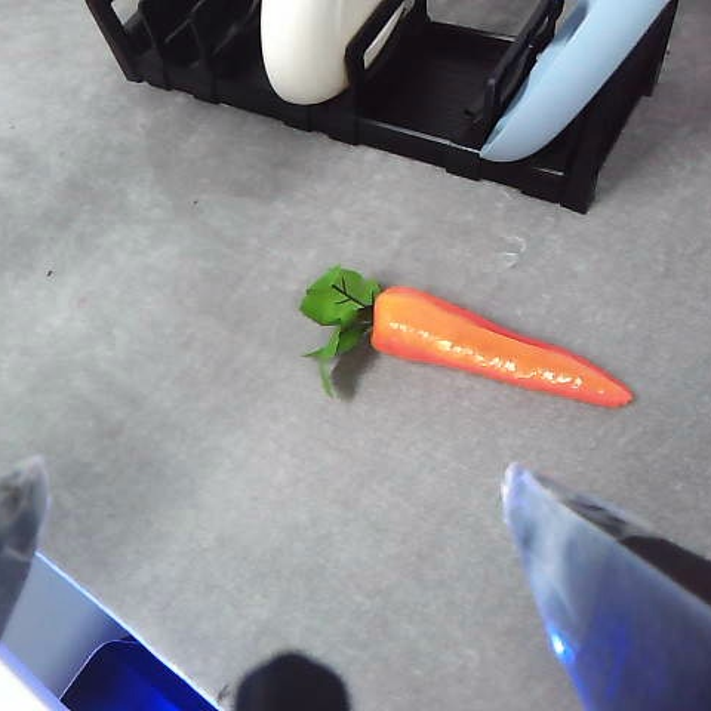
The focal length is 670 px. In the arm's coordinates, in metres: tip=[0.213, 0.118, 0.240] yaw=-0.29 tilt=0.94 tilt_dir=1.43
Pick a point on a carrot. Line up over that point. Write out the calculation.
Carrot: at (412, 325)
Spot straight below the gripper: (369, 655)
Offset right in the image: about 0.036 m
Offset up in the image: about 0.161 m
Image right, in the arm's axes = (cos(yaw), sin(yaw)) = (cos(-0.29), sin(-0.29)) = (0.958, -0.286)
Image up, in the arm's axes = (-sin(yaw), cos(yaw)) = (0.286, 0.958)
Move = offset right * image right + offset up * image up = 0.036 * (0.958, -0.286) + 0.161 * (0.286, 0.958) = (0.081, 0.144) m
Target = tip + move = (0.213, 0.118) + (0.081, 0.144) = (0.294, 0.262) m
Distance to move = sqrt(0.081^2 + 0.144^2) = 0.165 m
Lined up to begin with (within 0.02 m)? 0.165 >= 0.02, so no
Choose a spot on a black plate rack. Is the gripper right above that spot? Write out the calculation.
Black plate rack: at (442, 82)
Spot straight below the gripper: (369, 655)
Offset right in the image: about 0.077 m
Offset up in the image: about 0.376 m
Image right, in the arm's axes = (cos(yaw), sin(yaw)) = (cos(-0.29), sin(-0.29)) = (0.958, -0.286)
Image up, in the arm's axes = (-sin(yaw), cos(yaw)) = (0.286, 0.958)
Move = offset right * image right + offset up * image up = 0.077 * (0.958, -0.286) + 0.376 * (0.286, 0.958) = (0.181, 0.338) m
Target = tip + move = (0.213, 0.118) + (0.181, 0.338) = (0.394, 0.456) m
Distance to move = sqrt(0.181^2 + 0.338^2) = 0.383 m
Lined up (within 0.02 m)? 0.383 >= 0.02, so no
